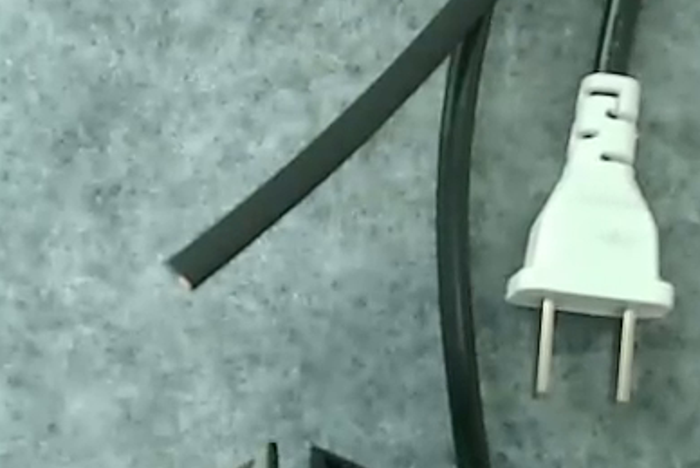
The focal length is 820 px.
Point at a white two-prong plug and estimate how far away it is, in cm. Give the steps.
Pixel: (592, 250)
Edge pixels: (538, 218), (658, 262)
Apparent size = √((658 − 538)² + (262 − 218)²) = 128 px
Physical size ≈ 2.1 cm
Depth = focal length × physical size ÷ apparent size = 820 × 2.1 ÷ 128 = 13.5 cm
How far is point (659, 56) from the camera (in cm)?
14.6
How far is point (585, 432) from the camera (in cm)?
14.8
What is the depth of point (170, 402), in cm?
14.9
